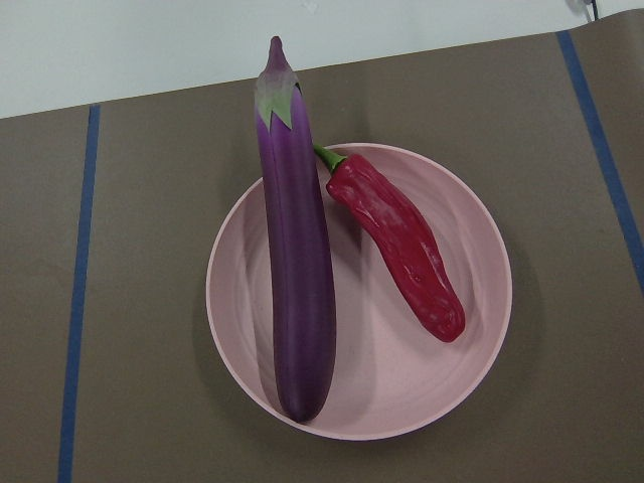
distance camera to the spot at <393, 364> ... 30.9cm
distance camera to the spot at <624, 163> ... 33.6cm
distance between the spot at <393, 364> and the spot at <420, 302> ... 4.7cm
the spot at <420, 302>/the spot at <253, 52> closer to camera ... the spot at <420, 302>
